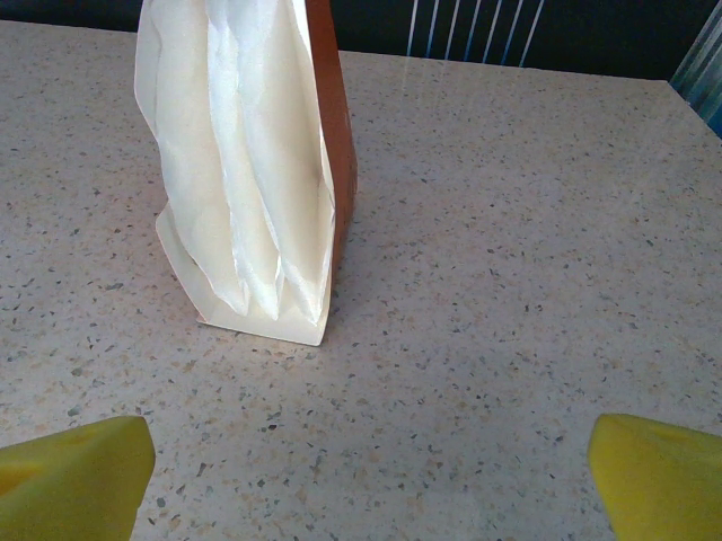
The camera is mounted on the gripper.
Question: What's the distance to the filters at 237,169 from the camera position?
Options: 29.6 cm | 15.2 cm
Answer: 15.2 cm

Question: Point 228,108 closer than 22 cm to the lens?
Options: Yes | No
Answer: Yes

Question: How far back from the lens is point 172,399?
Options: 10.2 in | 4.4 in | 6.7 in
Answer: 6.7 in

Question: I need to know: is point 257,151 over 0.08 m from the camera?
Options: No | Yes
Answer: Yes

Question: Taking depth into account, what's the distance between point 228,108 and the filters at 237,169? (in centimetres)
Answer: 2.0 cm

